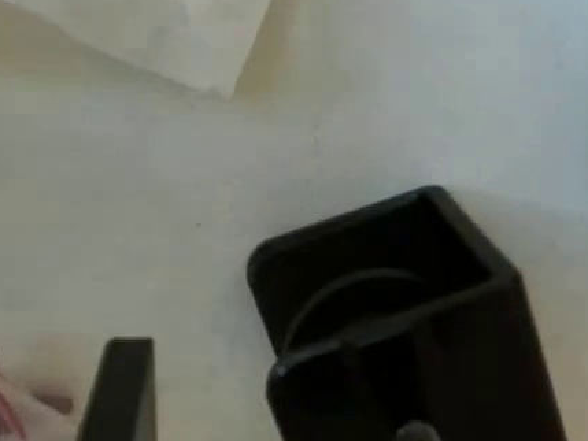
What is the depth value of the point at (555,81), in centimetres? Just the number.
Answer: 25
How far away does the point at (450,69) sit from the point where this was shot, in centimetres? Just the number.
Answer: 25
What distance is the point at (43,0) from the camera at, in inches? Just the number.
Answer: 7
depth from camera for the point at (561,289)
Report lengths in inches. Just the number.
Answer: 11
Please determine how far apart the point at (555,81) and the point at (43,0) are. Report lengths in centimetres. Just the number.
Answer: 13
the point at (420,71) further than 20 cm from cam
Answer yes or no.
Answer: Yes.
